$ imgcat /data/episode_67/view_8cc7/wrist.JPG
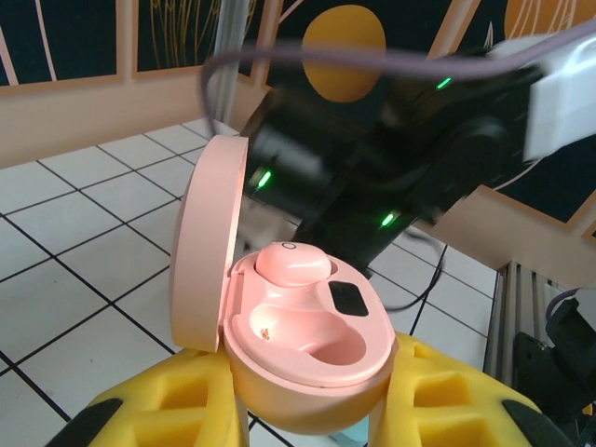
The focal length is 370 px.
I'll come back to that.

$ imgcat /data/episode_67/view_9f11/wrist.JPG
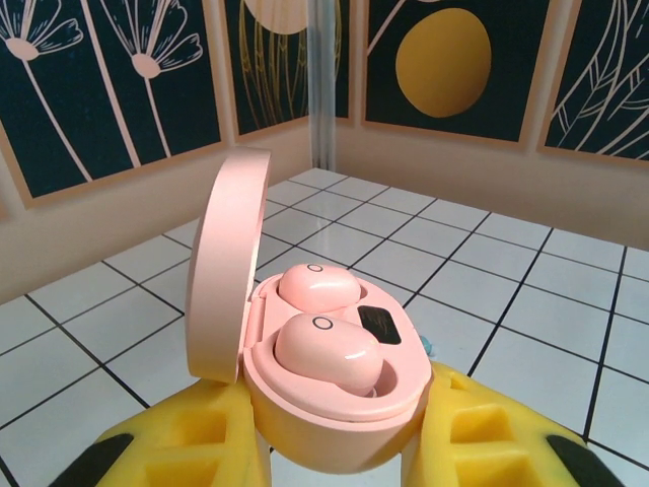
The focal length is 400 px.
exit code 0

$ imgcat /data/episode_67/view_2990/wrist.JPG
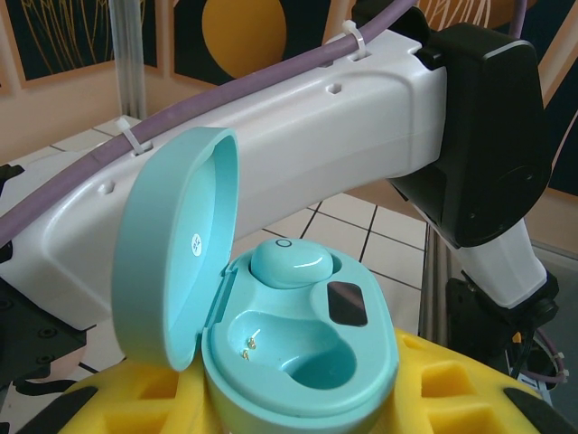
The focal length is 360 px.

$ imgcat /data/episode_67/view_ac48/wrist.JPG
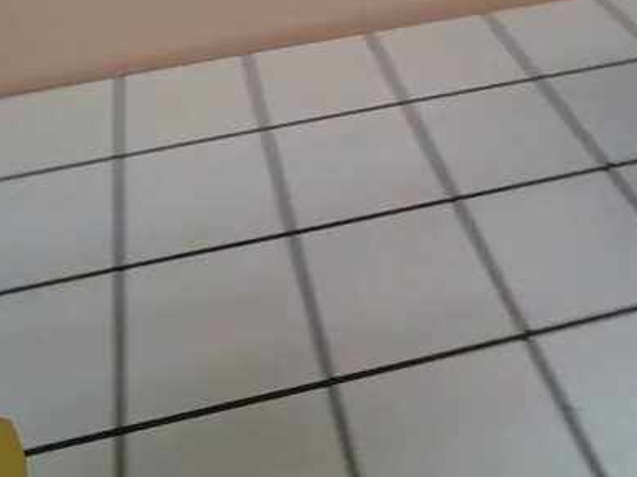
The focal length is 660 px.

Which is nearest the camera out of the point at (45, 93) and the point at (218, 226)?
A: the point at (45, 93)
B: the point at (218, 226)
B
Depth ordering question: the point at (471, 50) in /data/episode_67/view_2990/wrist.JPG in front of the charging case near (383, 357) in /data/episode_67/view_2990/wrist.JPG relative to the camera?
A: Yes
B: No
B
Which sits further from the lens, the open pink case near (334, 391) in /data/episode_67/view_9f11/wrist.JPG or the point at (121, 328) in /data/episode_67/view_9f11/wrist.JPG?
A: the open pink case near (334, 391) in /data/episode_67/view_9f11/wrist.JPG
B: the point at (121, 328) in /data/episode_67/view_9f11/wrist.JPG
B
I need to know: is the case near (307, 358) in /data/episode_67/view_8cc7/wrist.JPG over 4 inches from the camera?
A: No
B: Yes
A
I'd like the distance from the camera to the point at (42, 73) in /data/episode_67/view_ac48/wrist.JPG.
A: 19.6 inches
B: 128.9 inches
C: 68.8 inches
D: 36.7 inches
A
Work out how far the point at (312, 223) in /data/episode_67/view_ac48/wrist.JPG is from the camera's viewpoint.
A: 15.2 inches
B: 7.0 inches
A
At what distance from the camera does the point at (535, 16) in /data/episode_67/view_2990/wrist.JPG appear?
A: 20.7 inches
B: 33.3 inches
A
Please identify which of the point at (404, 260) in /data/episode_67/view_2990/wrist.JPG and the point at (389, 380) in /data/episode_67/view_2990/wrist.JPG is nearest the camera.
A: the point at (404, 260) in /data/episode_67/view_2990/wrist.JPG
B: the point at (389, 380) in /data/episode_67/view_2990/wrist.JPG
B
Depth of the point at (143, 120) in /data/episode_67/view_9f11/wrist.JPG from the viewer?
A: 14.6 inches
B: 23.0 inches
B
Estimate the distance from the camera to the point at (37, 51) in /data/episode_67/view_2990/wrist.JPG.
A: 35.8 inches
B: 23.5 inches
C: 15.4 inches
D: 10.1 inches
B
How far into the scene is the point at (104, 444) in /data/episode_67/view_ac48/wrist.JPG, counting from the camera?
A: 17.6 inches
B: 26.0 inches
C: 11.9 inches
C
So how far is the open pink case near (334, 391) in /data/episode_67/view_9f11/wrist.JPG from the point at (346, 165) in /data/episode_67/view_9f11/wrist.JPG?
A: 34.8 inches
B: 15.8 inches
A
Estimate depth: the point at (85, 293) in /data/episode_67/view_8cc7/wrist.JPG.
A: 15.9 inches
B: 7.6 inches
A
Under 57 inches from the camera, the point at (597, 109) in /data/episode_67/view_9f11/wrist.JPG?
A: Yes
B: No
A
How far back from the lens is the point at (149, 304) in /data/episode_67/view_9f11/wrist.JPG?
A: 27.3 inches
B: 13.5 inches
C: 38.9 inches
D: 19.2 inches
D
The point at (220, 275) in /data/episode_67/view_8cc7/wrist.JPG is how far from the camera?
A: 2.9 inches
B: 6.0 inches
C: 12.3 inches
A
